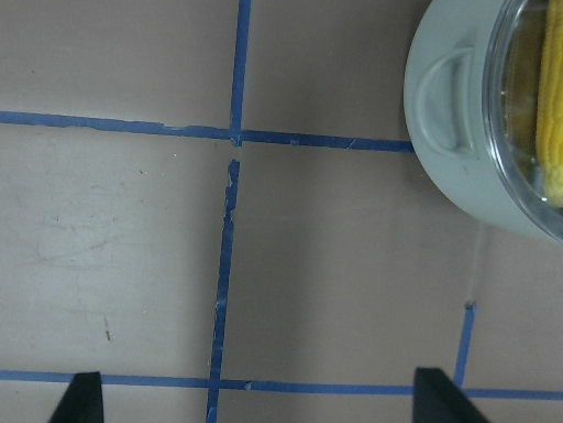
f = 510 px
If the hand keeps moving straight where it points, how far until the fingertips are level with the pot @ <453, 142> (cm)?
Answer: 19.5 centimeters
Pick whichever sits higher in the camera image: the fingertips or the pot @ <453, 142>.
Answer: the pot @ <453, 142>
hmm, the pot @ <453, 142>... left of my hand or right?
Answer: right
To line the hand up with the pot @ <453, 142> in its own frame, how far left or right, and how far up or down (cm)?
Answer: 14.8 centimeters right and 7.4 centimeters up
